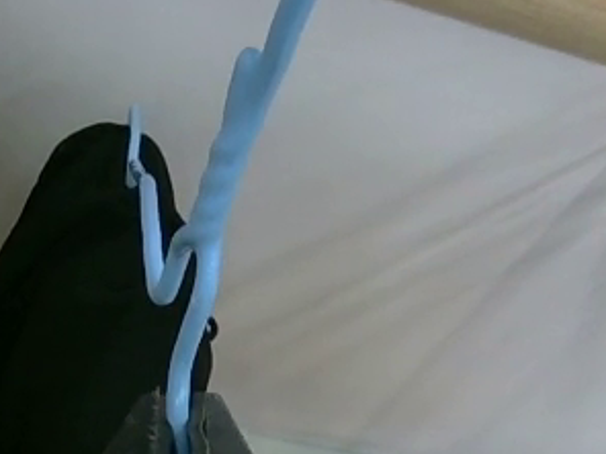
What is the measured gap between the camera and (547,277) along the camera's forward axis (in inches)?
21.39

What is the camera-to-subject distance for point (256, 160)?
44.5 centimetres

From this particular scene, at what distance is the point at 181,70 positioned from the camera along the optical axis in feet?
1.301

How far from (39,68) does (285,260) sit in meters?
0.200

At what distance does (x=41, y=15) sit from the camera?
36.6 centimetres

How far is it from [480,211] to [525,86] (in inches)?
3.61

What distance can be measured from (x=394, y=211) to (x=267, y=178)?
0.264 feet

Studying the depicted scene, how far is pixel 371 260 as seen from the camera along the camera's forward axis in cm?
52.0

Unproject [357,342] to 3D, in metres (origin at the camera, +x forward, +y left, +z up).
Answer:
(0.593, -0.038, -0.085)

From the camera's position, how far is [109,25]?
14.71 inches

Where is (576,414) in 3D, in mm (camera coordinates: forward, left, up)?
(692, -224, -157)

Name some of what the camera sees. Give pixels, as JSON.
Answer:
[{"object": "trousers", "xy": [54, 373]}, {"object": "hanger", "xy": [228, 189]}]

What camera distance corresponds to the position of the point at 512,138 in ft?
1.463

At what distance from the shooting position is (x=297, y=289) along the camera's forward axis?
1.771 ft

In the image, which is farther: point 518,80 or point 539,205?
point 539,205

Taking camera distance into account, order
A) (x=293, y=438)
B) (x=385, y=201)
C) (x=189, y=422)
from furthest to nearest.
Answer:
(x=293, y=438)
(x=385, y=201)
(x=189, y=422)

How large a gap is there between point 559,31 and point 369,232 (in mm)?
396

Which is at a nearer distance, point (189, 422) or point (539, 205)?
point (189, 422)
